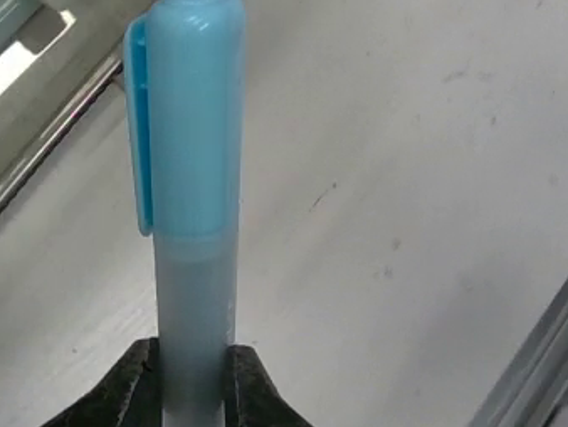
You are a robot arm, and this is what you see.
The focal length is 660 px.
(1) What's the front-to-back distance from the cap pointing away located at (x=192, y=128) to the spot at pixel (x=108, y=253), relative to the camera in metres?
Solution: Around 0.174 metres.
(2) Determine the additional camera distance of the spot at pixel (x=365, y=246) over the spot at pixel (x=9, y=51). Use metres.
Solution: Around 0.077 metres.
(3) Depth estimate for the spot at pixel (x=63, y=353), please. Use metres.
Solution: Around 0.273 metres.
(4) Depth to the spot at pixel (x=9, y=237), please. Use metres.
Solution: Around 0.267 metres.
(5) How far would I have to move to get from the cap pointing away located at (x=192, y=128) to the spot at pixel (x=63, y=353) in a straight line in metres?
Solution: Around 0.193 metres.
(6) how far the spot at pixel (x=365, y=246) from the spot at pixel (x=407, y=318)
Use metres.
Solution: Around 0.047 metres.
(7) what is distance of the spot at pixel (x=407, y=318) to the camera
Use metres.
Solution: Around 0.360 metres.
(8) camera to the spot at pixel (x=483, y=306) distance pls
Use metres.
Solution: Around 0.387 metres.
